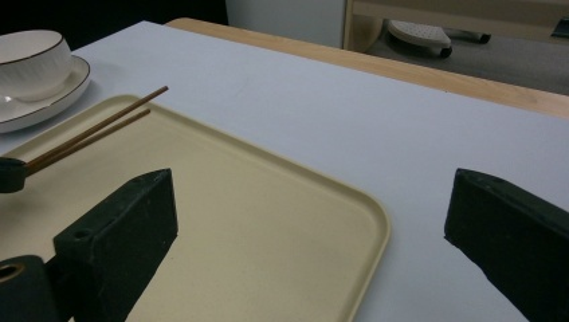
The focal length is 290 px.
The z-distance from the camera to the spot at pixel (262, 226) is 239 mm.
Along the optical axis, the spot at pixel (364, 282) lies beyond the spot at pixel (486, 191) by 118 mm.
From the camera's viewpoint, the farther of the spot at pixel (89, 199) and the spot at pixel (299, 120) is the spot at pixel (299, 120).
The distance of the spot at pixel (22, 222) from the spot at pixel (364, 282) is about 291 mm.
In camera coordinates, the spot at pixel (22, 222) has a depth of 254 mm.
